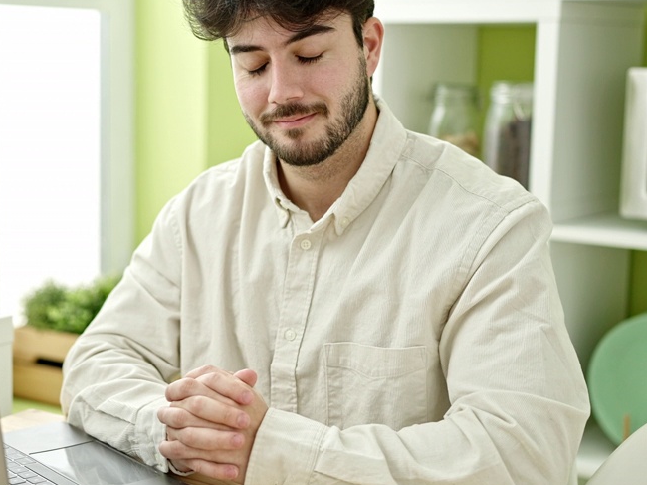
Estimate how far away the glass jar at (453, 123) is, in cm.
261.7
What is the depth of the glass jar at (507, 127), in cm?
252.0
